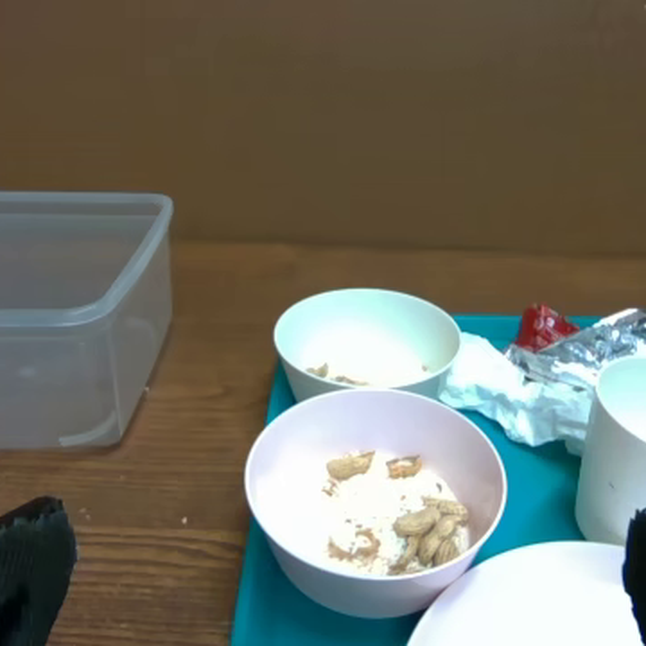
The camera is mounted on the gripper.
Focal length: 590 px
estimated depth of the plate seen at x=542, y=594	25 centimeters.
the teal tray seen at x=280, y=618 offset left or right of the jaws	Left 3 centimeters.
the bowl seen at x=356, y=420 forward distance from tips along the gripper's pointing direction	19 centimeters.
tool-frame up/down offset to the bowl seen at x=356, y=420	Down 12 centimeters.
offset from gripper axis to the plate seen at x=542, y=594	Right 8 centimeters and down 15 centimeters.
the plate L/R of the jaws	Right.
